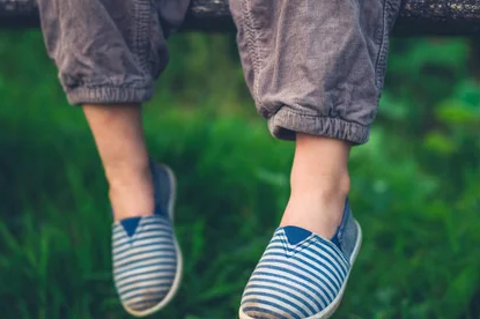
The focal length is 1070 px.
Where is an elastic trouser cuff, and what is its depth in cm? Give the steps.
Position in the image: (316, 127)
Endpoints: (267, 121), (368, 133)
Size in the image = √((368 − 267)² + (133 − 121)²) = 102 px
Real size ≈ 7.9 cm
Depth = focal length × real size / size in the image = 1070 × 7.9 / 102 = 82.9 cm
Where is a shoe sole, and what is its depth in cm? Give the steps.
Position in the image: (177, 257)
Endpoints: (157, 311), (172, 171)
Size in the image = √((172 − 157)² + (311 − 171)²) = 141 px
Real size ≈ 13.1 cm
Depth = focal length × real size / size in the image = 1070 × 13.1 / 141 = 99.4 cm
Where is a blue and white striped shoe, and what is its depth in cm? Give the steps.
Position in the image: (148, 252)
Endpoints: (138, 316), (162, 165)
Size in the image = √((162 − 138)² + (316 − 165)²) = 153 px
Real size ≈ 13.2 cm
Depth = focal length × real size / size in the image = 1070 × 13.2 / 153 = 92.3 cm
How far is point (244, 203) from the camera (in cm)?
119.4
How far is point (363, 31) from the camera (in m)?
0.840
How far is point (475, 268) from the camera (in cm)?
102.7
